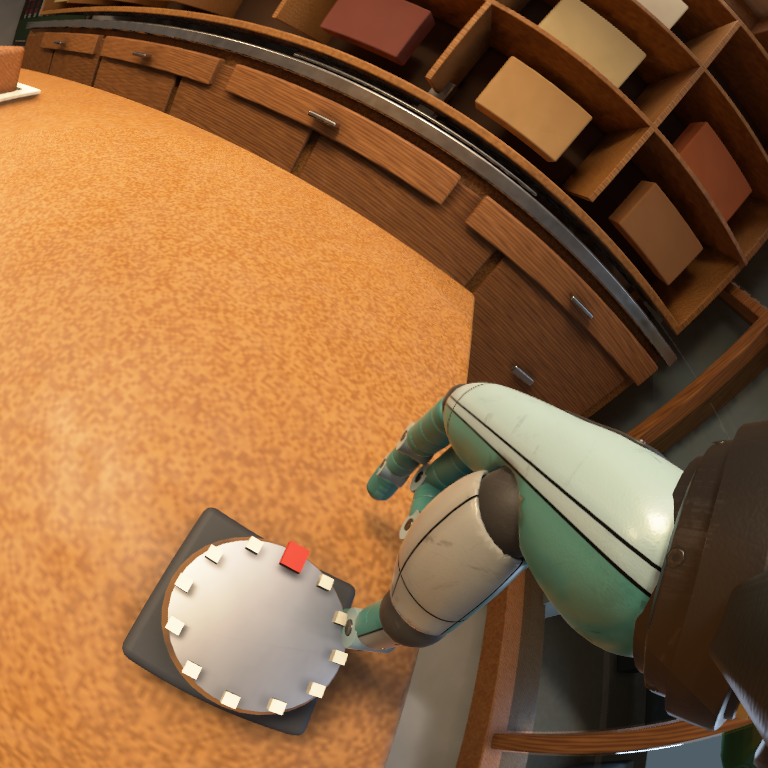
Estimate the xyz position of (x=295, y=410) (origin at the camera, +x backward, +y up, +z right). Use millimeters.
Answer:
(-276, -22, -73)

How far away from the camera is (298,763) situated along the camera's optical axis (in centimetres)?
10.5

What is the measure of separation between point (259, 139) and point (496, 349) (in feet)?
4.251

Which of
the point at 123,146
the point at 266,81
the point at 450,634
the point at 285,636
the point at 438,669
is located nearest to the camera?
the point at 285,636

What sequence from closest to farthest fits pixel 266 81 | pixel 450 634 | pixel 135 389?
pixel 135 389, pixel 266 81, pixel 450 634

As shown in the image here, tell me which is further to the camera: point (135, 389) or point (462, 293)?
point (462, 293)

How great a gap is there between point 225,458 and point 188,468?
0.028m

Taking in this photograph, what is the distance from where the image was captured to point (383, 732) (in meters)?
0.140

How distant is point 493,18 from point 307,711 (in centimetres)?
165.7

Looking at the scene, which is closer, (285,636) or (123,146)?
(285,636)

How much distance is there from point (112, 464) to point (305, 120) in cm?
127.7

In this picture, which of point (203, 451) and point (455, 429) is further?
point (203, 451)

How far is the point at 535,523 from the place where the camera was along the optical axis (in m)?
0.067

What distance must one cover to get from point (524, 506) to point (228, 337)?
28.1 centimetres

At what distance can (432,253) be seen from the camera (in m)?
1.193

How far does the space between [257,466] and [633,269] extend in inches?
56.81

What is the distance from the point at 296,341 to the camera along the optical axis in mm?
327

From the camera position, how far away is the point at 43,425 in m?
0.145

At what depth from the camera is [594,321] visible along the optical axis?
3.690ft

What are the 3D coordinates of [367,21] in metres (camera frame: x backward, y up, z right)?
(-0.761, 1.350, -0.061)

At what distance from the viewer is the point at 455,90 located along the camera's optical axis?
1050 mm

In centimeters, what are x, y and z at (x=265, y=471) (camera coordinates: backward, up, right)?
(-22.8, -6.2, -8.4)

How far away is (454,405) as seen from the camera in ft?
0.423
